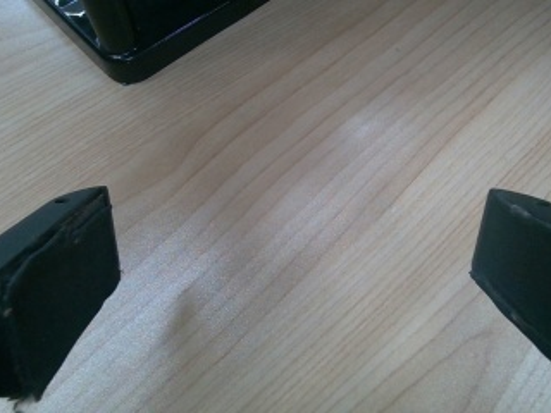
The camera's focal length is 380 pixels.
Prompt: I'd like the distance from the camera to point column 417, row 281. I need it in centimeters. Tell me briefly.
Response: From where the picture was taken, point column 417, row 281 is about 13.5 centimeters away.

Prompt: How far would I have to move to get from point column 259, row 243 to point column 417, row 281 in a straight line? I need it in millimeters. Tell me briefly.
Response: The Euclidean distance from point column 259, row 243 to point column 417, row 281 measures 59 millimeters.

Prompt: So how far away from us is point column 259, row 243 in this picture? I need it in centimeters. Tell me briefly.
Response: From where the picture was taken, point column 259, row 243 is about 13.9 centimeters away.

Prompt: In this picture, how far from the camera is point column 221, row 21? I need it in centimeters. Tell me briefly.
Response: Along the camera's viewing axis, point column 221, row 21 is 17.8 centimeters out.

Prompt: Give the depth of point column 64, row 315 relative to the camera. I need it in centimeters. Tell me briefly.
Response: Seen from the camera, point column 64, row 315 lies at a depth of 7.3 centimeters.

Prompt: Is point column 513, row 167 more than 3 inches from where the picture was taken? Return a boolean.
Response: true

